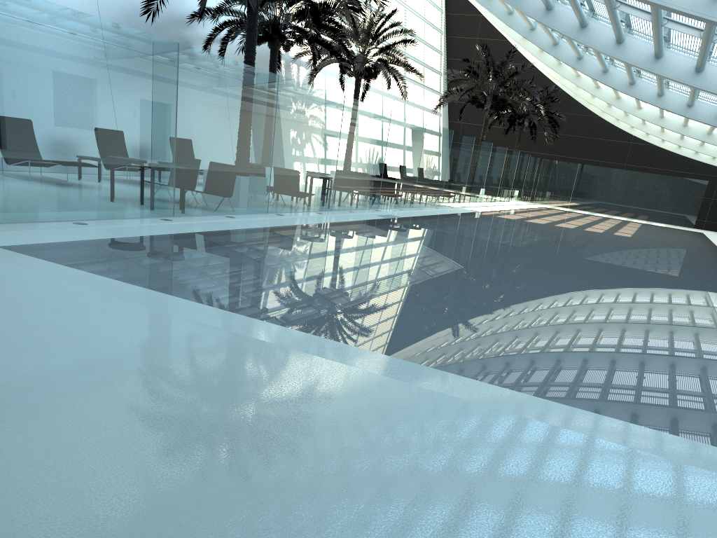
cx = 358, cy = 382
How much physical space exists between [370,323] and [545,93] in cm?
3439

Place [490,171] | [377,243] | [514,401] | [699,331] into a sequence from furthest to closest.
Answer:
[490,171] > [377,243] > [699,331] > [514,401]

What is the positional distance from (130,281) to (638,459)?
15.8 ft

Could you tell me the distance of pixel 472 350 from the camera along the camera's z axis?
5400 mm

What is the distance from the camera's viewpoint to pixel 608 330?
6910mm

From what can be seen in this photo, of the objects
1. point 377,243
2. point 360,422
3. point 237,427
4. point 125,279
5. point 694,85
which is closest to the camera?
point 237,427

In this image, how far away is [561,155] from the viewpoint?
3814cm

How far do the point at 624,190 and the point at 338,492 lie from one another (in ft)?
127

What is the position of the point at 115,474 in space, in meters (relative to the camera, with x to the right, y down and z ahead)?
(-1.06, 0.40, 2.65)

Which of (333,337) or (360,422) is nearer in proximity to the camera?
(360,422)

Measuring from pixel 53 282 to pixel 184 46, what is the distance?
19.8ft

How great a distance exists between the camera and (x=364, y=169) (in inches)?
641

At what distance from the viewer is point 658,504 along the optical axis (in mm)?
3078

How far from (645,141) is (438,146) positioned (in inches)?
854

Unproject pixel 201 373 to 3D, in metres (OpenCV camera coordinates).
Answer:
(-1.00, -0.06, 3.89)

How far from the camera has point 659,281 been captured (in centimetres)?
1153

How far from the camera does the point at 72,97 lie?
8.11 metres

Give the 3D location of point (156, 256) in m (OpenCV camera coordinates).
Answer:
(-2.44, -1.53, 7.38)

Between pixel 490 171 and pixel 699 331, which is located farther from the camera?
pixel 490 171

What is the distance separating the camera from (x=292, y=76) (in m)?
23.7

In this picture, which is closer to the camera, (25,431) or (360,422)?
(25,431)

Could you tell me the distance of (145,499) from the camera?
8.24 feet

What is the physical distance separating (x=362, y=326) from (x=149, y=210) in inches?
231
